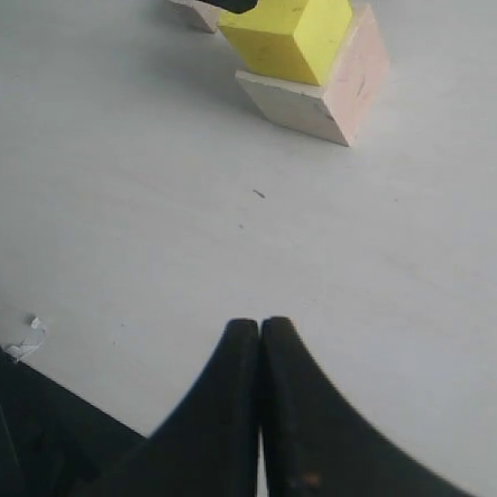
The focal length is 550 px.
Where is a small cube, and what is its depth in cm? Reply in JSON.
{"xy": [330, 110], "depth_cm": 40.1}
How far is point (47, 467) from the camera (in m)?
0.500
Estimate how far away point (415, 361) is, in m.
0.376
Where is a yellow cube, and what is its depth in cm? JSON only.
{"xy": [288, 39], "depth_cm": 34.5}
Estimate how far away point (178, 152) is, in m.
0.523
